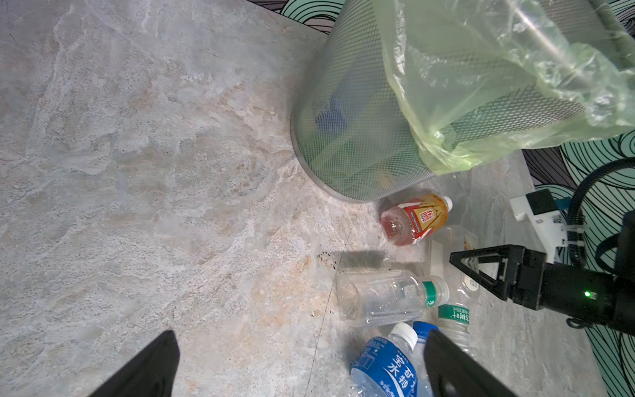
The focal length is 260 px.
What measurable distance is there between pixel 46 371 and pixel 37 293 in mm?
63

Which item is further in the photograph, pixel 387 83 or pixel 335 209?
pixel 335 209

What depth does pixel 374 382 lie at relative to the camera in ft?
0.93

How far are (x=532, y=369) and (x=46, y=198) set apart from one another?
0.76 m

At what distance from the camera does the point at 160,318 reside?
254 mm

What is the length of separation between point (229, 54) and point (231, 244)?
0.917 feet

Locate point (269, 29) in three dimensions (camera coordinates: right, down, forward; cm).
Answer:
(-8.8, -28.2, 44.7)

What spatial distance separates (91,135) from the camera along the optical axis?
0.27 metres

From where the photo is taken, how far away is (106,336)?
0.756 feet

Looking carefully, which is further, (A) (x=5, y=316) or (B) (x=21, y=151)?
(B) (x=21, y=151)

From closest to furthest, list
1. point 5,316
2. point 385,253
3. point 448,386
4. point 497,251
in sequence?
point 448,386 → point 5,316 → point 497,251 → point 385,253

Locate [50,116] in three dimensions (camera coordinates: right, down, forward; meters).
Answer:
(-0.292, -0.084, 0.259)

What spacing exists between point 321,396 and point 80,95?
1.423 ft

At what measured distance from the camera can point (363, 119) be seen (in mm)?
273

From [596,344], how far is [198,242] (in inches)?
35.30

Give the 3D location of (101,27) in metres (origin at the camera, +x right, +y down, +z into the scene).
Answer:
(-0.282, -0.209, 0.312)

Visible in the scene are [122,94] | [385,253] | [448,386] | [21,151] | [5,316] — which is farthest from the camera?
[385,253]

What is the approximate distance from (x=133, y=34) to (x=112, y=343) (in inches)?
14.00

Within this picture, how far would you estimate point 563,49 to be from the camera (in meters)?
0.14

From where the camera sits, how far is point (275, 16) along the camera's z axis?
0.46 metres

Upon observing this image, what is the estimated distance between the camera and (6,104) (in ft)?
0.80

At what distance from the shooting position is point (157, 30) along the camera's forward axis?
34.7 centimetres

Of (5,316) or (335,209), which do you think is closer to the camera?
(5,316)
